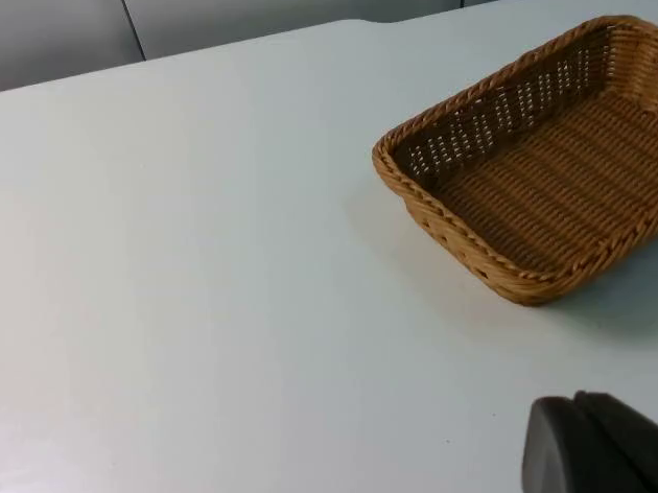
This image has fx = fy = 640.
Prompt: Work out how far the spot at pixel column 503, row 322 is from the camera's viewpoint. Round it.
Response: about 46 centimeters

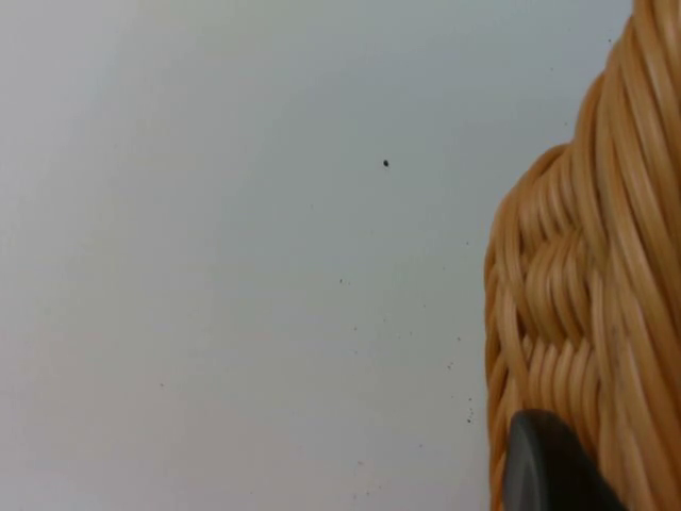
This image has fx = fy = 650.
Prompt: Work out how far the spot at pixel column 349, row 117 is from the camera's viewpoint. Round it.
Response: about 26 centimeters

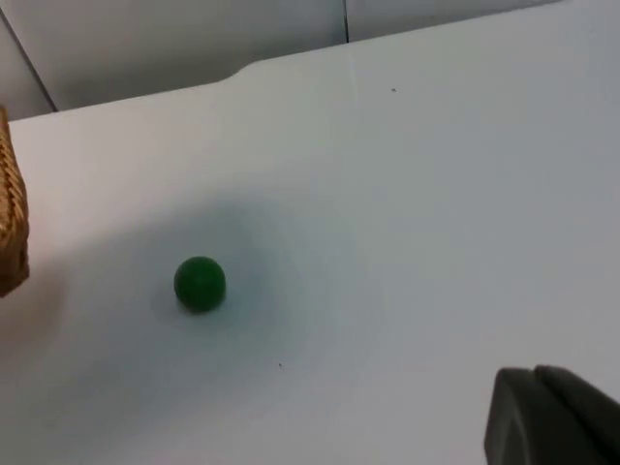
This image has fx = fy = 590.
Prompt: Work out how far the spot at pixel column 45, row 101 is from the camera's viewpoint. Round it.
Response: about 79 centimeters

